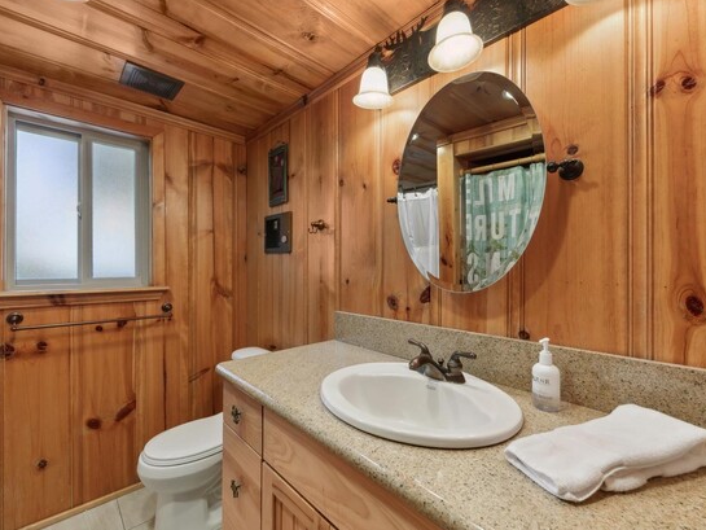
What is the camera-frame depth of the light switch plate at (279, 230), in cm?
194.0
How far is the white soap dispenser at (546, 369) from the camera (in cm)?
75.0
